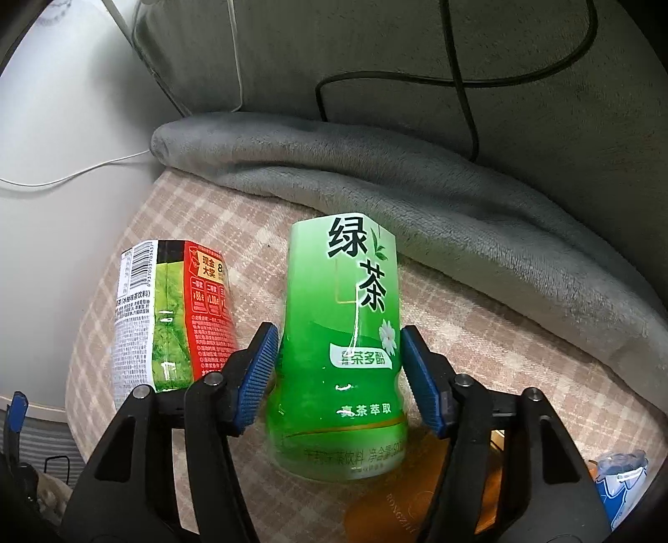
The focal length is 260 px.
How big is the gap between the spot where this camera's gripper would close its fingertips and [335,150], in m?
0.10

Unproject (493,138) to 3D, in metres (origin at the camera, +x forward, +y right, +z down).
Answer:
(0.087, 0.069, -0.055)

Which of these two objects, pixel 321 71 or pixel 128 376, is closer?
pixel 128 376

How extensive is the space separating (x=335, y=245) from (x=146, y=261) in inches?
3.51

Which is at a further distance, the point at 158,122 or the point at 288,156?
the point at 158,122

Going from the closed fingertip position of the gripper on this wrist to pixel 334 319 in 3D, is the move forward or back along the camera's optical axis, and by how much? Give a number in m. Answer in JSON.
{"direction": "back", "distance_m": 0.037}

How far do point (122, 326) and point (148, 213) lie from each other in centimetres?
20.2

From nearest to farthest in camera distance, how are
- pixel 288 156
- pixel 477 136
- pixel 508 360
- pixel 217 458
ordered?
1. pixel 217 458
2. pixel 477 136
3. pixel 508 360
4. pixel 288 156

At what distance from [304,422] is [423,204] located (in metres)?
0.11

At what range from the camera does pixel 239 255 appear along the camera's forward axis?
172 millimetres

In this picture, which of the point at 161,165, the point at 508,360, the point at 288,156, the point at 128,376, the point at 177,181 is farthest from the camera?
the point at 161,165

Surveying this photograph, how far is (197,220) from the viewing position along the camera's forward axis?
19.7cm

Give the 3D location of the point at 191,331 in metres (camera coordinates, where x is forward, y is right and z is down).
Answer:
(0.095, -0.062, 0.029)

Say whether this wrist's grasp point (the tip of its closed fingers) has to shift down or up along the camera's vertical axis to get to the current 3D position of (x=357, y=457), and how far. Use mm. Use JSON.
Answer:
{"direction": "down", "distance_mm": 30}

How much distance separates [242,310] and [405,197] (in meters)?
0.12

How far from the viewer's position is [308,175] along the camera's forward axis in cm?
14.5

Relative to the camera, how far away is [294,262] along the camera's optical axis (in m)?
0.11

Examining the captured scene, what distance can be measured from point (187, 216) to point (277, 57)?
0.16 metres

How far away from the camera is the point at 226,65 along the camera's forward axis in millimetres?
132

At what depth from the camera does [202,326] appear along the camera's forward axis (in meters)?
0.10

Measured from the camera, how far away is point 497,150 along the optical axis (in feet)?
0.30

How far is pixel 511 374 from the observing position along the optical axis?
0.11 m

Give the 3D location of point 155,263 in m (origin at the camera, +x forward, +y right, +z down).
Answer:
(0.099, -0.084, 0.000)

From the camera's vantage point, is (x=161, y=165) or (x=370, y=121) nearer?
(x=370, y=121)

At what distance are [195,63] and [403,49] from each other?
177 mm

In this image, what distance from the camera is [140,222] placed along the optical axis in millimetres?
223

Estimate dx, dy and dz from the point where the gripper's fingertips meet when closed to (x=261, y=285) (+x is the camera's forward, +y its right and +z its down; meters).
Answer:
(0.030, -0.049, -0.023)
